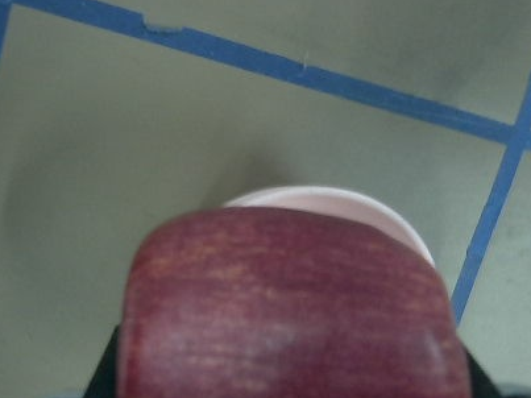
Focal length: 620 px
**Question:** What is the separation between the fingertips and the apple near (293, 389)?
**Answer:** 2.2 inches in a straight line.

